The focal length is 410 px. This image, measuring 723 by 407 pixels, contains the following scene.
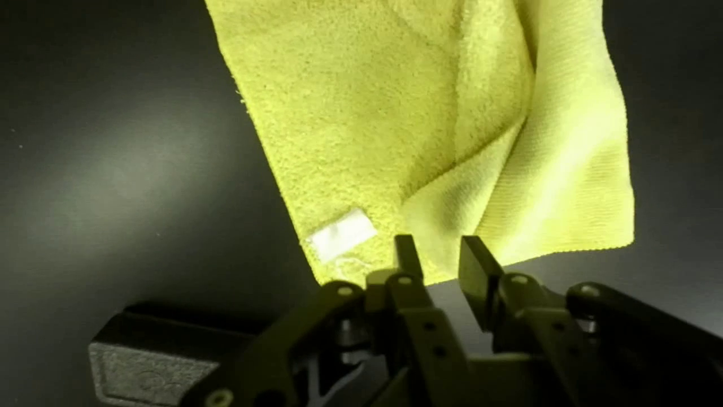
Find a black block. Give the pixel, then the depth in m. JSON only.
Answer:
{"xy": [152, 367], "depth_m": 0.259}

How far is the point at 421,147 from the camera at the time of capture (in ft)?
0.667

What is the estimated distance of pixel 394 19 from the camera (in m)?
0.190

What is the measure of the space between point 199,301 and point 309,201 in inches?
4.71

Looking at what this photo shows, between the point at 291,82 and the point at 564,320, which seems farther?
the point at 291,82

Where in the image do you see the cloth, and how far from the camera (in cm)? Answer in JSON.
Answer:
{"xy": [338, 130], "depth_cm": 20.6}

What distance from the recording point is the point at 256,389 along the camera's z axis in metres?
0.083

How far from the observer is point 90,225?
261mm

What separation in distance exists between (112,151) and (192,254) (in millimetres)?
75

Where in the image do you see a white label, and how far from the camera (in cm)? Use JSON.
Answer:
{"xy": [342, 234], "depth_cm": 21.8}

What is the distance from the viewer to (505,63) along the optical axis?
0.609ft

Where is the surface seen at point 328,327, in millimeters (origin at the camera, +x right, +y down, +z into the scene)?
(-9, 31, 105)

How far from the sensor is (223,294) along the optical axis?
271mm

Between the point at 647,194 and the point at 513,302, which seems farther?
the point at 647,194

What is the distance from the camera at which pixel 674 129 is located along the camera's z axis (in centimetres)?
20.3

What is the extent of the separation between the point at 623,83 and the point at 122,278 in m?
0.312

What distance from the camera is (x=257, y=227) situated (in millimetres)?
249

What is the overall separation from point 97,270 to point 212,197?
0.103 metres

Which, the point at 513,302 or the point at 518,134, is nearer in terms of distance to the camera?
the point at 513,302

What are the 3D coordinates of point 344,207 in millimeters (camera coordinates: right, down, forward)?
(-10, 1, 215)
